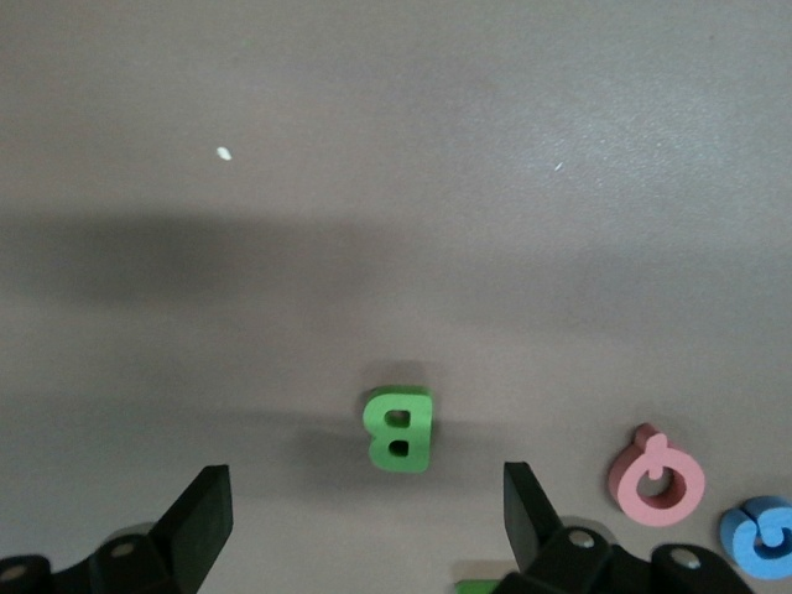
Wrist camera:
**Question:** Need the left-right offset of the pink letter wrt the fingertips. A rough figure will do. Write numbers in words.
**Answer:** One hundred seven millimetres to the right

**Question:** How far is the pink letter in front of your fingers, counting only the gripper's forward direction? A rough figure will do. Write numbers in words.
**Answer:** Twelve millimetres

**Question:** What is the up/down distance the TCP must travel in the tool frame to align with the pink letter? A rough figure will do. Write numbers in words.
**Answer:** Eight millimetres down

